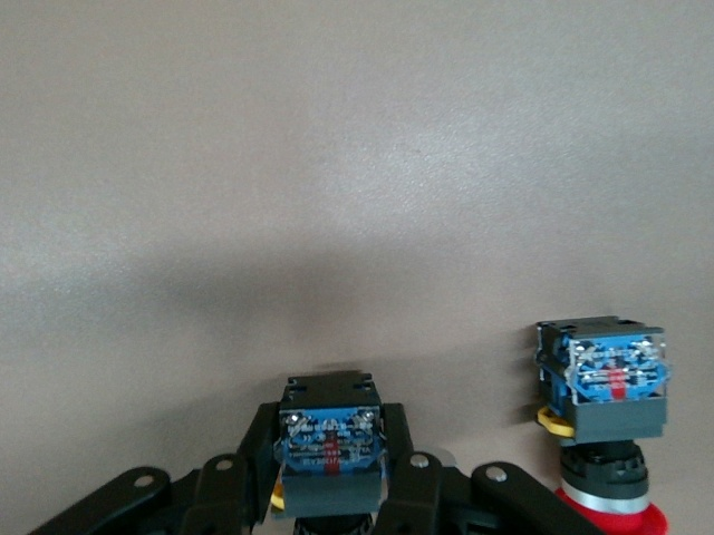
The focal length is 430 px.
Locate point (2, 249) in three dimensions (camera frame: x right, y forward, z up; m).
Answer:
(-0.141, 0.169, 0.008)

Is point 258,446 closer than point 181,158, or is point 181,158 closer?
point 258,446

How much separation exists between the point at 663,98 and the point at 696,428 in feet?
0.443

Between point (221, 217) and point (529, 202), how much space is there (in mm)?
120

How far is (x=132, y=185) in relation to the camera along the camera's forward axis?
0.167m

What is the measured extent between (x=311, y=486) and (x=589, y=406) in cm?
9.7

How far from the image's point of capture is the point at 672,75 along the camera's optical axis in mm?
163

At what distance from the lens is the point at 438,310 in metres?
0.172

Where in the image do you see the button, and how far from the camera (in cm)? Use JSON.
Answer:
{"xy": [331, 440], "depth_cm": 14.0}

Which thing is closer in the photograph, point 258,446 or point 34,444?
point 258,446

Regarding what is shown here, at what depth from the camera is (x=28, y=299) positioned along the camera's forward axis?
171 millimetres

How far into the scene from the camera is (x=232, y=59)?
0.162 m

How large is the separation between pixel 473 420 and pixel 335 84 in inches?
5.70

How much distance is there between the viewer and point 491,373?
0.175 m

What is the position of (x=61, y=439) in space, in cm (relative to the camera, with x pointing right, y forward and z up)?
(-12.4, 17.7, -7.1)

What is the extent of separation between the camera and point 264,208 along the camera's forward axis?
0.551ft

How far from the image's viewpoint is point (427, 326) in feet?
0.567
